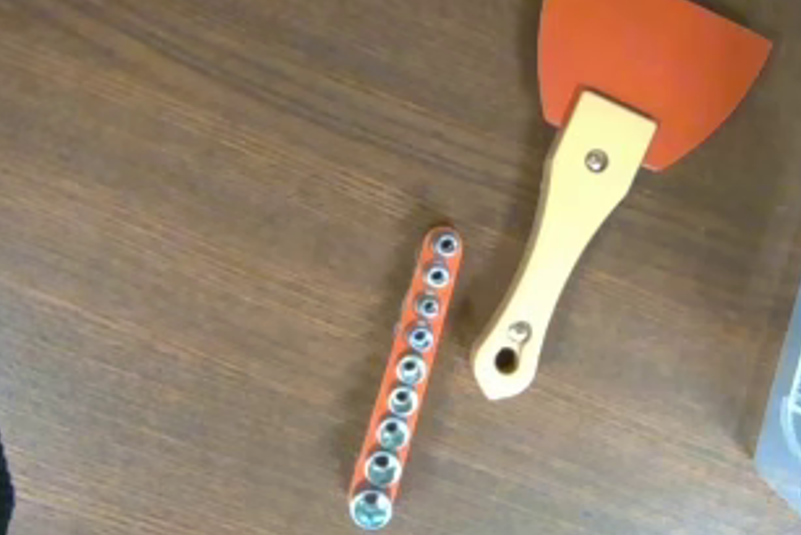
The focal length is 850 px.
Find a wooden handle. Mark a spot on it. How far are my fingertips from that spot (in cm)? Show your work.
Where the fingertips would meet: pixel (406, 456), depth ≈ 9.5 cm
Wooden handle: pixel (601, 144), depth ≈ 34.5 cm
Ahead = object depth - fingertip depth = 34.5 - 9.5 = 25.0 cm
Right of the fingertips ≈ 7.7 cm
Down from the fingertips ≈ -3.8 cm
Total distance = √(ahead² + right² + down²) = √(25.0² + 7.7² + (-3.8)²) = 26.4 cm
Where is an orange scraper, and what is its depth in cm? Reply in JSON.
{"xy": [653, 63], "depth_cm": 35.0}
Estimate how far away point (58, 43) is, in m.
0.35
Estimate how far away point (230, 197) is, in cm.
34.9
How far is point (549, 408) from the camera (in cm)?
35.6
